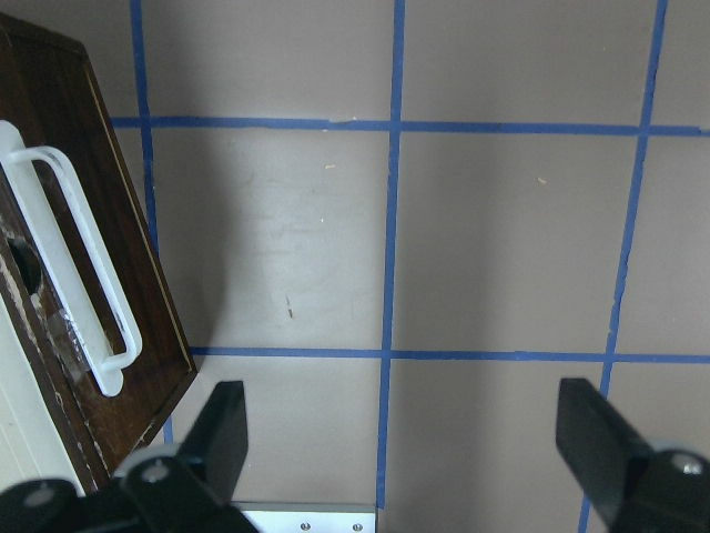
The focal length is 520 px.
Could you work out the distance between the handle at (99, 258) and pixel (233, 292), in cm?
18.8
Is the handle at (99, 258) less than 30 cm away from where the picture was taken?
No.
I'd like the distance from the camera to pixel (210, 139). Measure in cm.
49.3
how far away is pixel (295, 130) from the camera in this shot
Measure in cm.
49.1
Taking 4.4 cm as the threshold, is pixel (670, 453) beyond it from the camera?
Yes.
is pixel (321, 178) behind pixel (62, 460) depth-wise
Yes.
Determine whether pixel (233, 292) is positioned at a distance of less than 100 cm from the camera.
Yes.
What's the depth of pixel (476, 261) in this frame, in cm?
52.4
